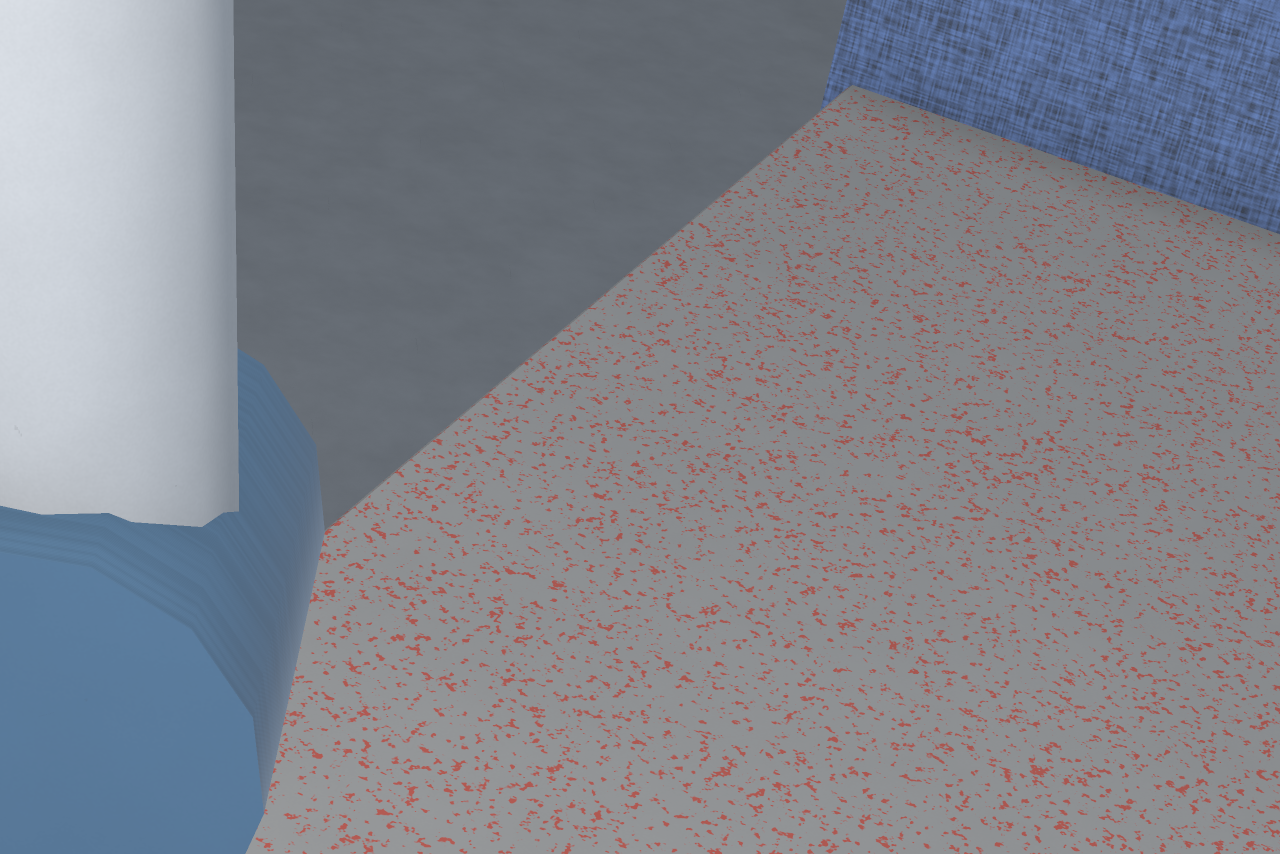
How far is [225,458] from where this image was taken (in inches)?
25.91

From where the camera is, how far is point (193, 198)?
0.619 m

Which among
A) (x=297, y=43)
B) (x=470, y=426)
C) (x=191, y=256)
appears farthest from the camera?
(x=297, y=43)

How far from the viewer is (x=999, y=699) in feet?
3.472

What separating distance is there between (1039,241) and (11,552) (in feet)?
2.697

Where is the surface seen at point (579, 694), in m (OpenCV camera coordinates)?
(-0.019, 0.083, 1.013)

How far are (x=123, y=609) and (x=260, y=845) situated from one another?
0.305 meters

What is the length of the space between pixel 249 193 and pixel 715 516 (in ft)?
5.694

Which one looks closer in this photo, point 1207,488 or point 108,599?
point 108,599

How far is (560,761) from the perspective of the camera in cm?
98.0

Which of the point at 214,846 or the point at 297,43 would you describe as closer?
the point at 214,846

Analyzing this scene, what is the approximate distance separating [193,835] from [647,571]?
0.449m

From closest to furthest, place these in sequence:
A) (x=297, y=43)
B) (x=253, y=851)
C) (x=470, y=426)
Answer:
(x=253, y=851) < (x=470, y=426) < (x=297, y=43)

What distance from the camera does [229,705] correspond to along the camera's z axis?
24.88 inches

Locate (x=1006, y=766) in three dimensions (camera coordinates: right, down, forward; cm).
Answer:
(11.5, 10.6, 102.5)

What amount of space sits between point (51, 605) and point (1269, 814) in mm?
520

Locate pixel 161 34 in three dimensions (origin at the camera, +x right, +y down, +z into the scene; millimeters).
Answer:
(-87, -72, 598)

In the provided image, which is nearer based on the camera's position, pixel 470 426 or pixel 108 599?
pixel 108 599

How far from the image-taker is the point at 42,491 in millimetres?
629

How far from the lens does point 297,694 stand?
983 mm

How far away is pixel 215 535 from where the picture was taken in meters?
0.654

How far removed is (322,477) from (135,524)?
178.4cm

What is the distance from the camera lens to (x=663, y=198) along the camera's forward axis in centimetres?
296.4
